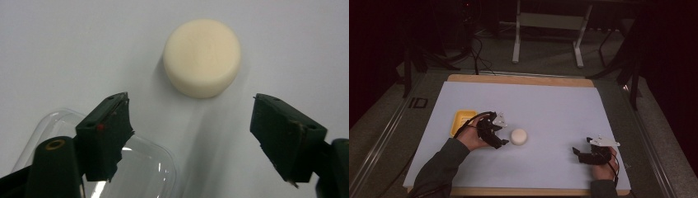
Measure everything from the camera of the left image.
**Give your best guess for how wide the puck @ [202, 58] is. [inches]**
2.5in or so.

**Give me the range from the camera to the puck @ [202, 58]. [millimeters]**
I'd estimate 143mm.

